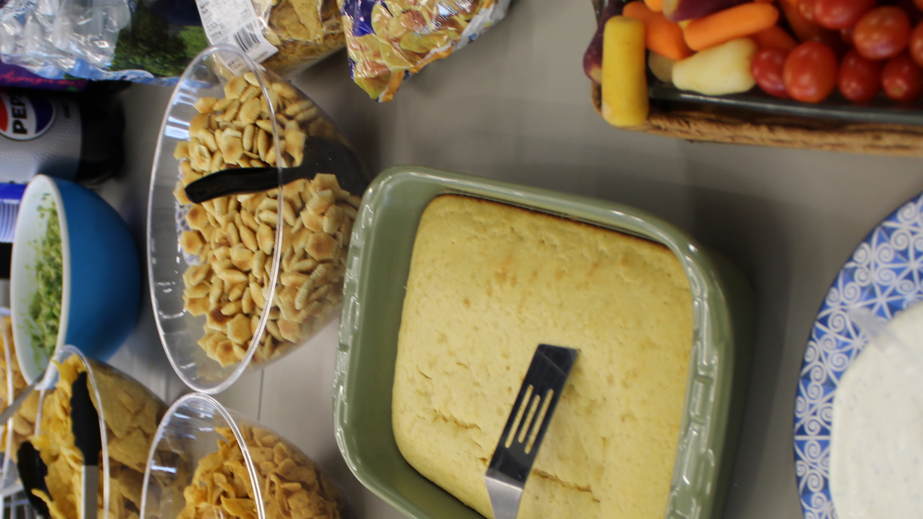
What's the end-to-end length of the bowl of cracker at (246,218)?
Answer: Roughly 27.4 centimeters.
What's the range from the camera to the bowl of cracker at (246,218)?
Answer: Roughly 101.1 centimeters.
